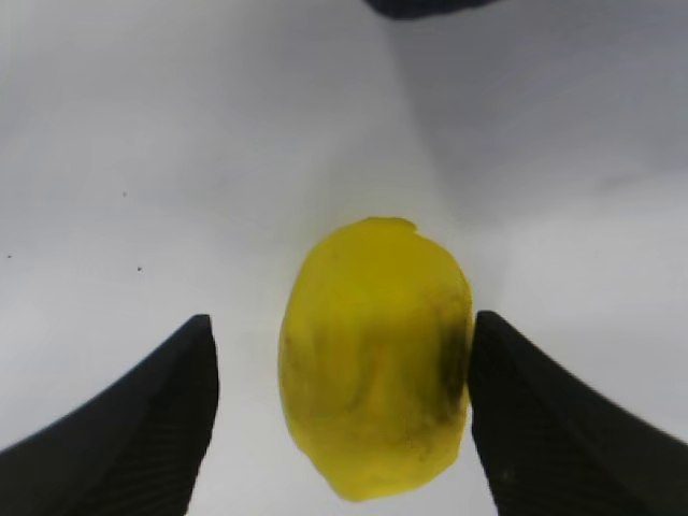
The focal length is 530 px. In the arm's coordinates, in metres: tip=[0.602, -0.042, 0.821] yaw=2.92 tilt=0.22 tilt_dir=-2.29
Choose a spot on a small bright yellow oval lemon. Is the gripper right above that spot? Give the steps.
Small bright yellow oval lemon: at (373, 359)
Going straight down, the gripper lands at: (340, 349)
Error right in the picture ≈ 0.006 m
Error up in the picture ≈ 0.001 m
Picture right, in the arm's axes = (cos(yaw), sin(yaw)) = (cos(2.92), sin(2.92)) = (-0.976, 0.220)
Picture up, in the arm's axes = (-sin(yaw), cos(yaw)) = (-0.220, -0.976)
Move = error right × picture right + error up × picture up = 0.006 × (-0.976, 0.220) + 0.001 × (-0.220, -0.976) = (-0.006, 0.000) m
New position = tip + move = (0.602, -0.042) + (-0.006, 0.000) = (0.596, -0.042) m
Length of the move = √((-0.006)² + 0.000²) = 0.006 m
Lined up (within 0.02 m)? 0.006 < 0.02, so yes
